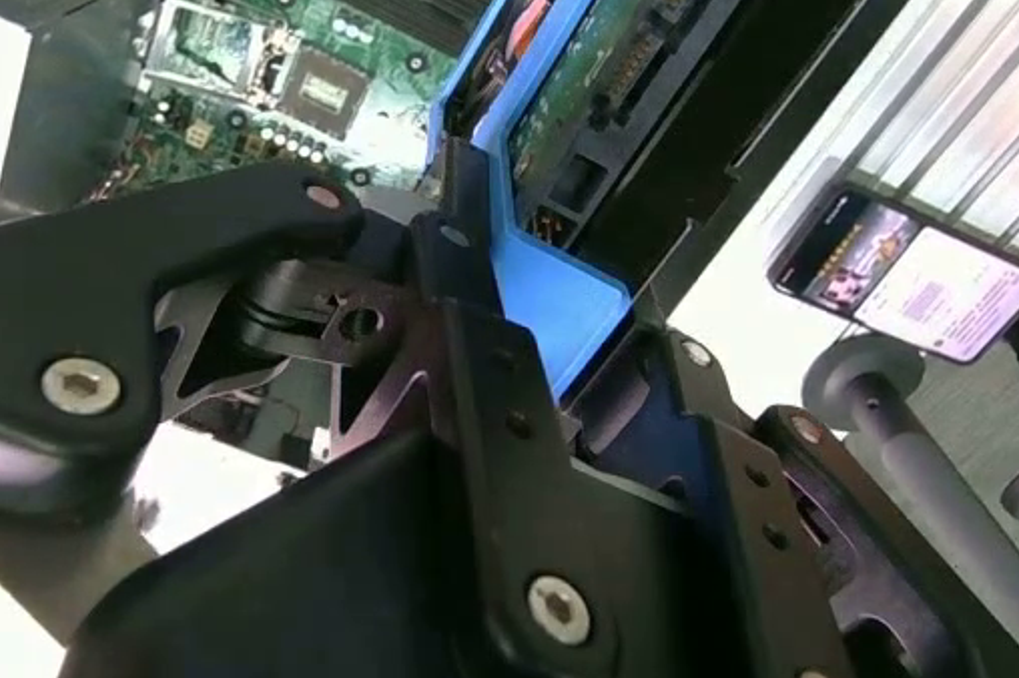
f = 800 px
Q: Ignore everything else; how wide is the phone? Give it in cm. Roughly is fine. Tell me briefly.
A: Approximately 8 centimetres.
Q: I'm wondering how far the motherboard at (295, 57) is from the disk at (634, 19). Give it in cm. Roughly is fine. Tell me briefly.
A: Roughly 33 centimetres.
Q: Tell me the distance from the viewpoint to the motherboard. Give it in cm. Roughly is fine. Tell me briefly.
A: Close to 42 centimetres.
